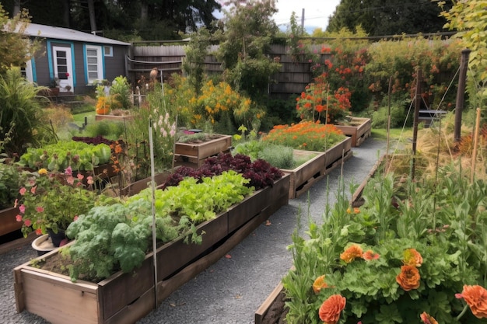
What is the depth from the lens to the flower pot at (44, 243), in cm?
302.7
